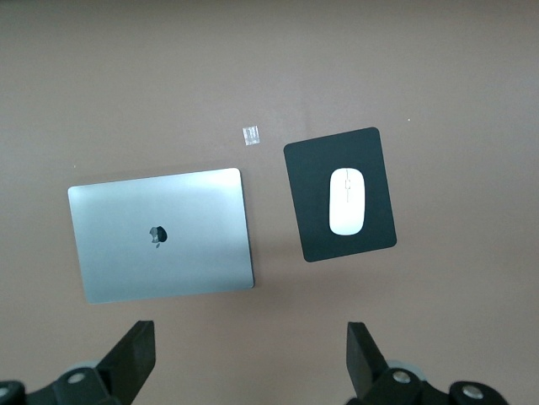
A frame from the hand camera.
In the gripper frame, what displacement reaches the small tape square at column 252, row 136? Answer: left by 2.4 centimetres, up by 14.6 centimetres, forward by 40.4 centimetres
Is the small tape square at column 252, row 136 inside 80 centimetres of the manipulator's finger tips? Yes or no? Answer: yes
